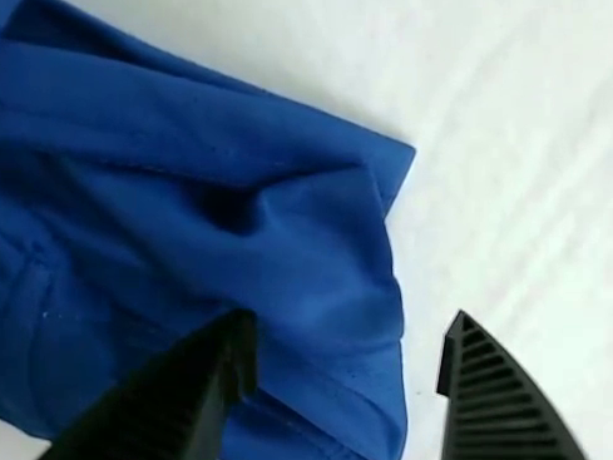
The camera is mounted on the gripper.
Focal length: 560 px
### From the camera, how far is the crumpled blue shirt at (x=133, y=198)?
Approximately 109 mm.

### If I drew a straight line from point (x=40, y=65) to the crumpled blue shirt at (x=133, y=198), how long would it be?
Approximately 28 mm.

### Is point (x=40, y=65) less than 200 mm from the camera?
Yes.

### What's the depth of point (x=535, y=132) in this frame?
Approximately 132 mm.

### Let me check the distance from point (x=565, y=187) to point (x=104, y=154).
Approximately 104 mm.

